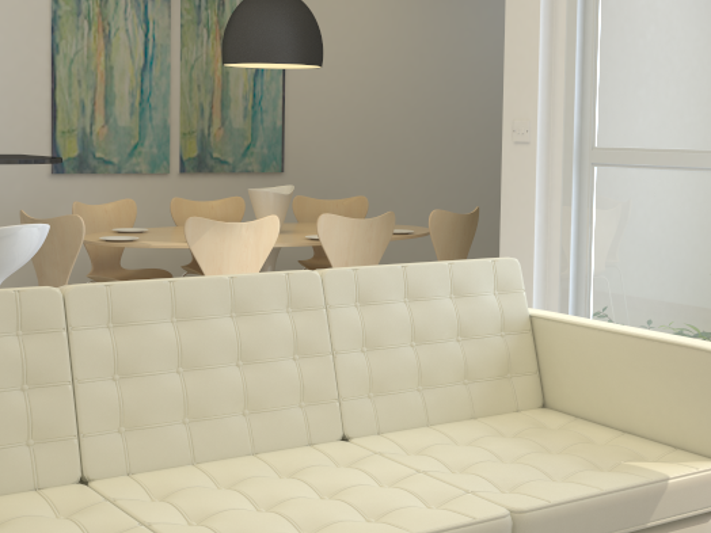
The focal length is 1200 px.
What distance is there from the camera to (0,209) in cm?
754

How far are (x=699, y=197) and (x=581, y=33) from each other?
104 centimetres

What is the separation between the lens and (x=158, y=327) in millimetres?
3208

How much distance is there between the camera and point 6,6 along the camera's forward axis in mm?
7417

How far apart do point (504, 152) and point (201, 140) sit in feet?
9.44

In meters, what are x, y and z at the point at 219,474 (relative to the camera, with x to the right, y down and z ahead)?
(-0.35, 0.53, 3.13)

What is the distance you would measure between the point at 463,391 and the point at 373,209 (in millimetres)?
5497

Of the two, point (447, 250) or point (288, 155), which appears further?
point (288, 155)

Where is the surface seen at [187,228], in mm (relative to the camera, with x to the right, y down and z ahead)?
(-827, -189, 5940)

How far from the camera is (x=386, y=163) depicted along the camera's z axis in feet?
30.2

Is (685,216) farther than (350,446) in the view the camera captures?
Yes

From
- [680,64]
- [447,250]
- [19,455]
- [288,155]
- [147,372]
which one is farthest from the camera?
[288,155]

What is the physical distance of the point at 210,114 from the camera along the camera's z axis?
326 inches

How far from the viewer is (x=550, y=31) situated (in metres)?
5.81

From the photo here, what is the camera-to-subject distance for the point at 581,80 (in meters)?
5.75

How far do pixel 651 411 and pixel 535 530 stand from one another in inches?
31.3

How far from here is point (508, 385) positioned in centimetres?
384

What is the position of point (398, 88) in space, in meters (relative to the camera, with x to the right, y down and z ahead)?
(0.33, -1.37, 9.18)

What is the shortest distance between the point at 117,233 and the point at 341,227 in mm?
1391

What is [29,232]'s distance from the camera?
3.90m

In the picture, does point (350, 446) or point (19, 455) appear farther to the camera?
point (350, 446)

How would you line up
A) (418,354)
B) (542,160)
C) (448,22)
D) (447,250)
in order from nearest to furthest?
(418,354) < (542,160) < (447,250) < (448,22)

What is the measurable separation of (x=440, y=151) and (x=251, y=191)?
282cm
